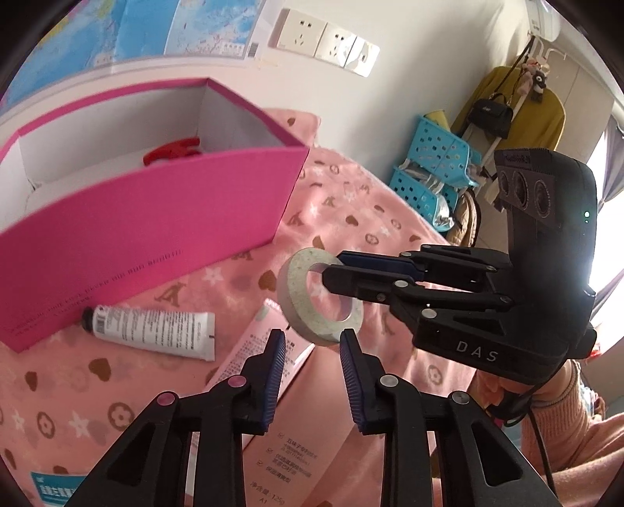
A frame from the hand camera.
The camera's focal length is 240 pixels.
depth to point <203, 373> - 14.1 cm
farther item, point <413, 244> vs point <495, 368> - point <413, 244>
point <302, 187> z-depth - 30.8 cm
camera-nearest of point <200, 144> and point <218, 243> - point <218, 243>
